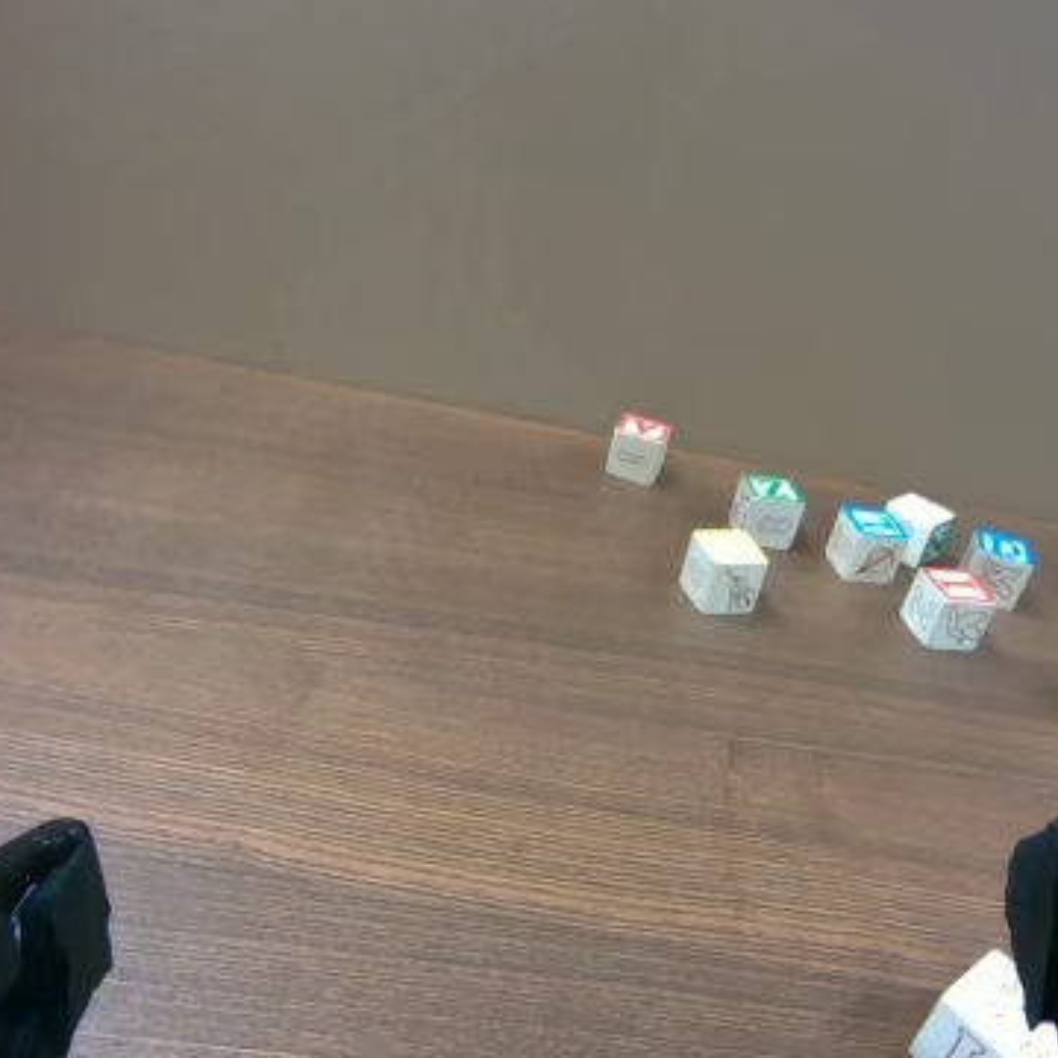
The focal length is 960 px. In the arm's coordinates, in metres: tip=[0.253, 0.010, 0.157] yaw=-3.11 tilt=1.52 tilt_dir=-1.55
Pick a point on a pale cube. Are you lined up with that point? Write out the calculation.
Pale cube: at (727, 562)
Going straight down, the gripper lands: below the picture
Gap right in the picture ≈ 0.101 m
Gap up in the picture ≈ 0.321 m
Picture right, in the arm's axes = (cos(yaw), sin(yaw)) = (cos(-3.11), sin(-3.11)) = (-1.000, -0.032)
Picture up, in the arm's axes = (-sin(yaw), cos(yaw)) = (0.032, -1.000)
Move = gap right · picture right + gap up · picture up = 0.101 · (-1.000, -0.032) + 0.321 · (0.032, -1.000) = (-0.091, -0.324) m
Target = tip + move = (0.253, 0.010) + (-0.091, -0.324) = (0.162, -0.314) m
Distance to move = √((-0.091)² + (-0.324)²) = 0.337 m
Lined up (within 0.02 m)? 0.337 ≥ 0.02, so no
